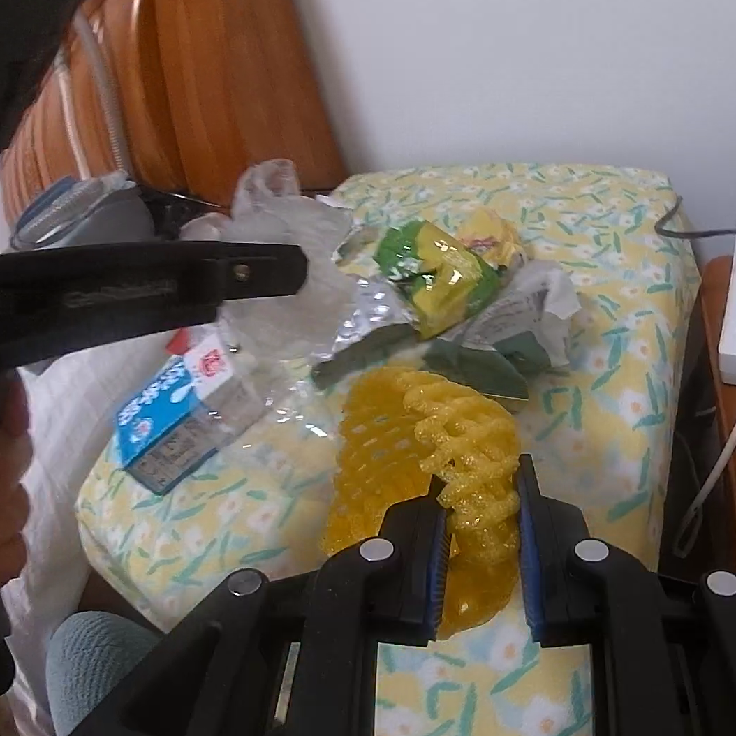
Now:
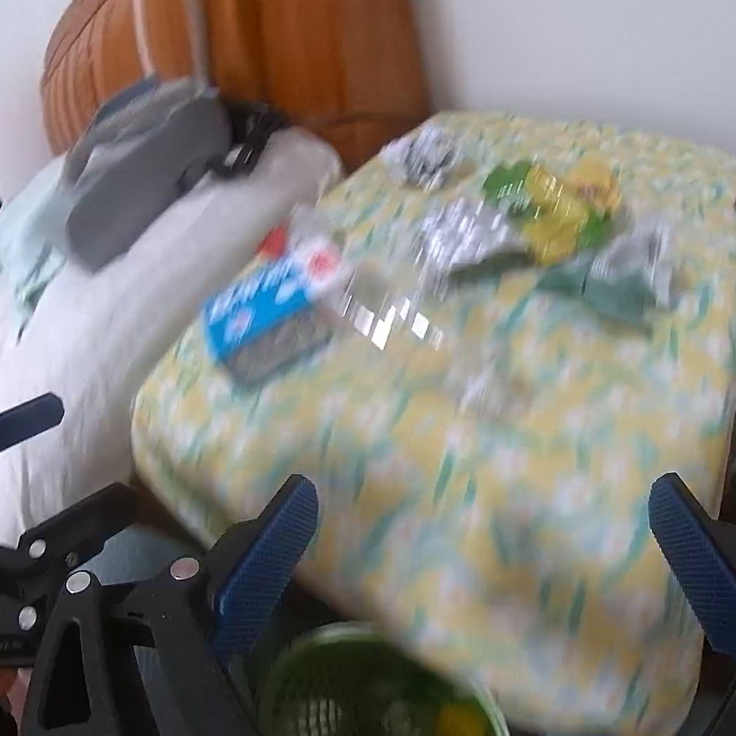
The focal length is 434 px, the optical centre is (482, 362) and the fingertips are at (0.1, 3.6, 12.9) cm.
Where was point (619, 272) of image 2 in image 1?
[498, 337]
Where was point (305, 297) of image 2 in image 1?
[196, 395]
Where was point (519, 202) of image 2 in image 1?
[409, 267]
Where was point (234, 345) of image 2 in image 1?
[139, 448]
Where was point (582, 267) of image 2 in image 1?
[459, 335]
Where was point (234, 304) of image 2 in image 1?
[140, 406]
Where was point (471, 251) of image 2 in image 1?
[353, 329]
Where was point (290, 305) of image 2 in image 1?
[184, 404]
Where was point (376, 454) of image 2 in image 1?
[268, 556]
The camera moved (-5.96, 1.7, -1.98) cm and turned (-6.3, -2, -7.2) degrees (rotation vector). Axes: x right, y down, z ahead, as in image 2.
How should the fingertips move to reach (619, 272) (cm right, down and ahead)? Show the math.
In image 1: (498, 337)
Lens distortion: too large to triangulate
Depth ≈ 24.0 cm
Right of the camera ≈ 8.0 cm
Down from the camera ≈ -5.2 cm
Offset = (right, down, depth) − fingertips = (8.0, -5.2, 24.0) − (0.1, 3.6, 12.9) = (7.9, -8.8, 11.1) cm
Would closing now pinch that exact spot? no
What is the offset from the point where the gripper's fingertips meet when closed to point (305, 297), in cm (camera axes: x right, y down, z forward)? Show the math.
In image 1: (196, 395)
Lens distortion: too large to triangulate
Depth ≈ 24.5 cm
Right of the camera ≈ -10.7 cm
Down from the camera ≈ -3.9 cm
Offset = (right, down, depth) − fingertips = (-10.7, -3.9, 24.5) − (0.1, 3.6, 12.9) = (-10.8, -7.5, 11.6) cm
Would closing now pinch that exact spot? no
